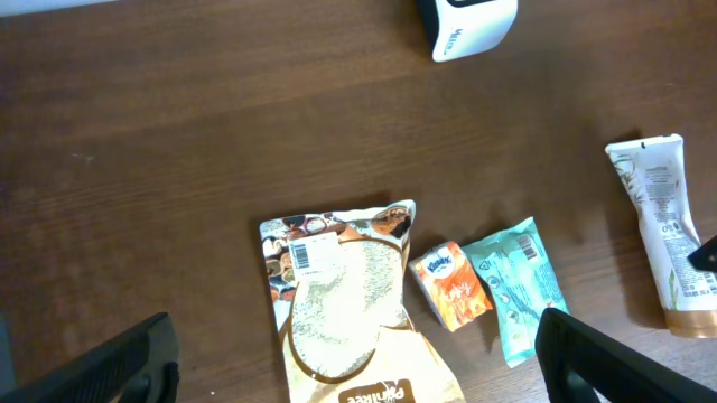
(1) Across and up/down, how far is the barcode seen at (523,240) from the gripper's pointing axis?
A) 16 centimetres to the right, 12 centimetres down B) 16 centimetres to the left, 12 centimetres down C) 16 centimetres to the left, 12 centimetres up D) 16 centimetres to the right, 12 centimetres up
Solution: A
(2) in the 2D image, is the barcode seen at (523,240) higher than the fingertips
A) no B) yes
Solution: B
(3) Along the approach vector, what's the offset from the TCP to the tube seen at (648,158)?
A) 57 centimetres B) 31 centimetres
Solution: B
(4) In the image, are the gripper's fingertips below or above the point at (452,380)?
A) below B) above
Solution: B
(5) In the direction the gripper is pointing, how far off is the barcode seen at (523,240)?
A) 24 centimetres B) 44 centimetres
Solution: A
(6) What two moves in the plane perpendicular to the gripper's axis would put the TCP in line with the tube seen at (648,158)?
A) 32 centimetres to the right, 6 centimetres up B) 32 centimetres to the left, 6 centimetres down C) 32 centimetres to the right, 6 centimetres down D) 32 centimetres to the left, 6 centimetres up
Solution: C
